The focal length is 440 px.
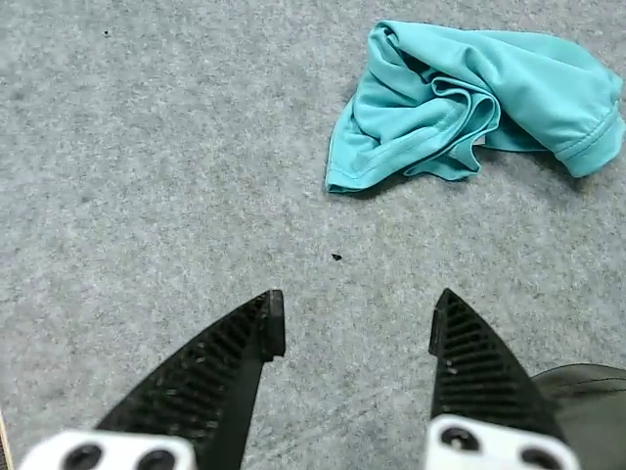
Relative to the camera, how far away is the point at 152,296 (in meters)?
0.28

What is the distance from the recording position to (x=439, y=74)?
1.003 ft

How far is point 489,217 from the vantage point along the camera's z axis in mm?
310

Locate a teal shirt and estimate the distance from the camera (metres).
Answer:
(469, 98), 0.293 metres

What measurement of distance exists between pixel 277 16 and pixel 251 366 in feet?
1.08

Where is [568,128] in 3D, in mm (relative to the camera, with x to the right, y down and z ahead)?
(174, -66, 290)

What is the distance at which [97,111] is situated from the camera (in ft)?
1.05

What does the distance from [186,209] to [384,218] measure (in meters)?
0.14

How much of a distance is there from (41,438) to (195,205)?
0.16 meters

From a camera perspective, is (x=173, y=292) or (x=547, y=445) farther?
(x=173, y=292)

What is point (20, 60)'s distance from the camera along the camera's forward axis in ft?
1.09

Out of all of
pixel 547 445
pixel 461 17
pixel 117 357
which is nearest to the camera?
pixel 547 445

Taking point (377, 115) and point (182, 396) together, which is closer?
point (182, 396)

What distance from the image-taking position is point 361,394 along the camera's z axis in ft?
0.86

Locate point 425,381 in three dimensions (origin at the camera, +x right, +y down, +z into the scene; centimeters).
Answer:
(7.4, 9.0, 26.6)

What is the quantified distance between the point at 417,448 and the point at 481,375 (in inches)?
7.33

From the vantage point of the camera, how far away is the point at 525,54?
0.30 metres

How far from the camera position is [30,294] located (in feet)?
0.89
